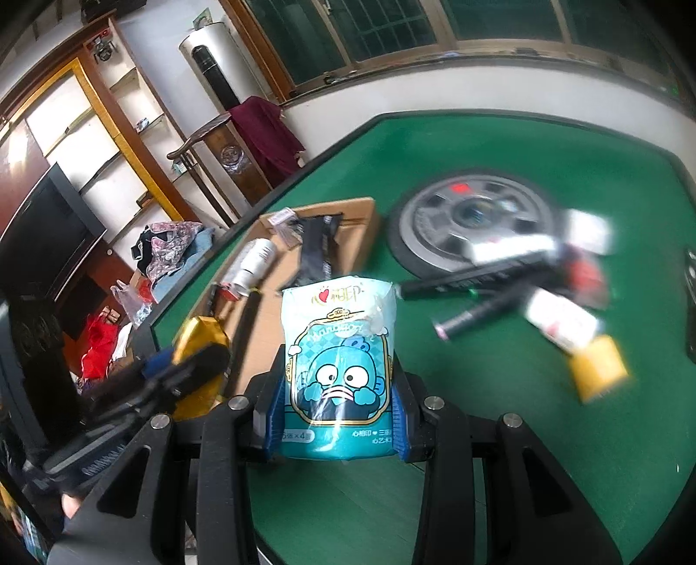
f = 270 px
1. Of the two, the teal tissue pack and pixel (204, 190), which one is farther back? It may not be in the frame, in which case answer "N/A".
pixel (204, 190)
